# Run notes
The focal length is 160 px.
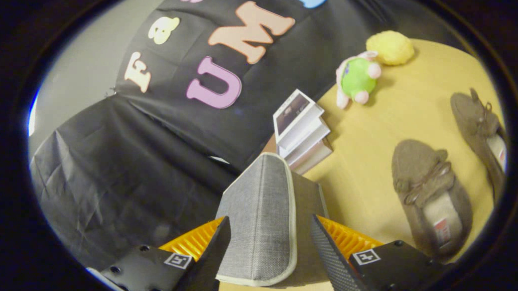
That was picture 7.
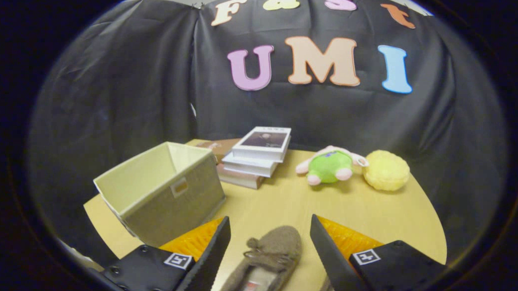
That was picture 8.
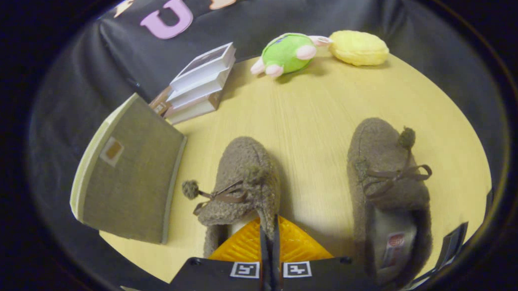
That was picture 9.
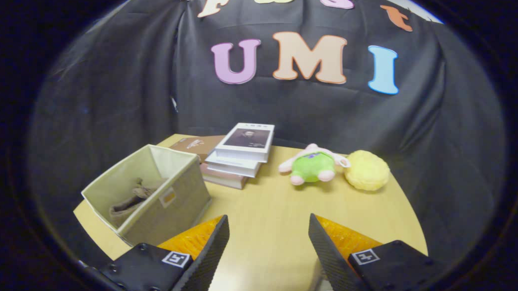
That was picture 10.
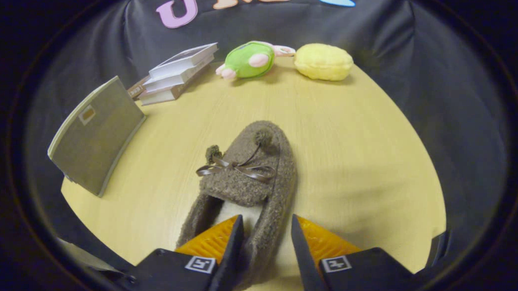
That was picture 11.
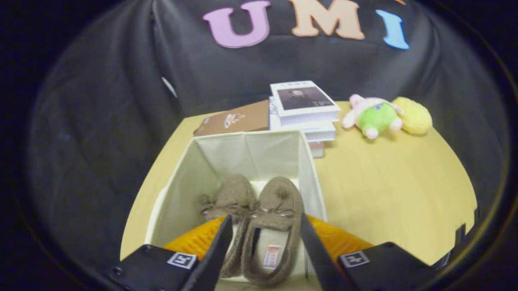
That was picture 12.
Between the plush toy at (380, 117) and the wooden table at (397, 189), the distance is 246 millimeters.
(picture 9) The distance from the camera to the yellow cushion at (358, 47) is 272 millimeters.
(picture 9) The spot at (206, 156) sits 308 millimeters from the camera.
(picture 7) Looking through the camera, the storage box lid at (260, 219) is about 196 millimeters away.
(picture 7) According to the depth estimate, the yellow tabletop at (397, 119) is 267 millimeters from the camera.
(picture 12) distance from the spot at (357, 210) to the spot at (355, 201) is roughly 26 millimeters
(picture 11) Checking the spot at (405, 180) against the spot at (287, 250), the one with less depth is the spot at (287, 250).
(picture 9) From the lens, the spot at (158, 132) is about 273 millimeters away.
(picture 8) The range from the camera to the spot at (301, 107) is 834 millimeters.
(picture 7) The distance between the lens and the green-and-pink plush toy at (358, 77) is 345 millimeters.
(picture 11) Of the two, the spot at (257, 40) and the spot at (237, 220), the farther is the spot at (257, 40).
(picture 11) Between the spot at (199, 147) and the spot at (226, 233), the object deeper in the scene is the spot at (199, 147).
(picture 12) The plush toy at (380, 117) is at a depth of 382 millimeters.
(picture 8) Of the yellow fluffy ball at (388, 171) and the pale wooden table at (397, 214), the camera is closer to the pale wooden table.
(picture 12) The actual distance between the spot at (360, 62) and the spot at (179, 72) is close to 938 millimeters.
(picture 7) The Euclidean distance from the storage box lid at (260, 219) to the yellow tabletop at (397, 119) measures 369 millimeters.
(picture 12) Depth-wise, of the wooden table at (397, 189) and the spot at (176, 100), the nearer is the wooden table at (397, 189).
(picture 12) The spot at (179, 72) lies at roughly 740 millimeters from the camera.
